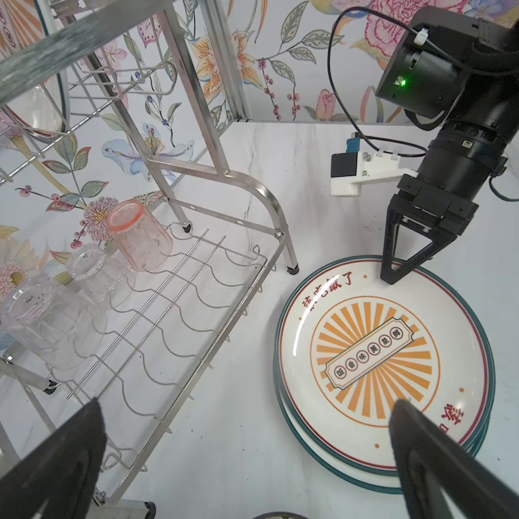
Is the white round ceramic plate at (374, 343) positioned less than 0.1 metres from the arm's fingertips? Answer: no
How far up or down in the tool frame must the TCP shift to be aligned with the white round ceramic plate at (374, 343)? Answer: down: 0.139 metres
